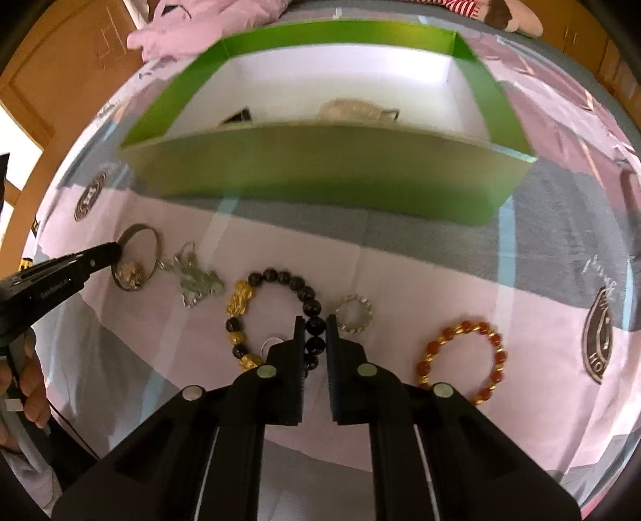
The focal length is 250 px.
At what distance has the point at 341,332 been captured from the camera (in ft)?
0.449

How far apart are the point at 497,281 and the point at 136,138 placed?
295 millimetres

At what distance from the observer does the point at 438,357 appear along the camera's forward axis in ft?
0.400

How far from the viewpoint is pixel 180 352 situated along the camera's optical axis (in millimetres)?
146

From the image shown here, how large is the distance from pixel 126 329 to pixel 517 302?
0.298m

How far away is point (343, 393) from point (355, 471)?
88 mm

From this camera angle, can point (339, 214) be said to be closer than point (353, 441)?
No

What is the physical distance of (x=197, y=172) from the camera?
15.2cm

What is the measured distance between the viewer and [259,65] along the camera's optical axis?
0.231m

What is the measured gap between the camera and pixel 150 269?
173 millimetres

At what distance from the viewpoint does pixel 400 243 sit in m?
0.150

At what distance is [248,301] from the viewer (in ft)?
0.497

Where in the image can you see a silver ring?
(355, 313)

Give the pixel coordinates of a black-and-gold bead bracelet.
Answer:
(277, 316)

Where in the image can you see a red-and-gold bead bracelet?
[464, 360]

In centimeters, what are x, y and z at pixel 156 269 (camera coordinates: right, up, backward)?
(-13.2, -0.7, -17.2)

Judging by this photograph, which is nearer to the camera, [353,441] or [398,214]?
[353,441]

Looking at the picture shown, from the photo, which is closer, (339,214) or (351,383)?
(351,383)

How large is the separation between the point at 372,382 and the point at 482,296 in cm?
10.5

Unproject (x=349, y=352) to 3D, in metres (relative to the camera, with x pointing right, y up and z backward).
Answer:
(0.013, -0.035, -0.091)
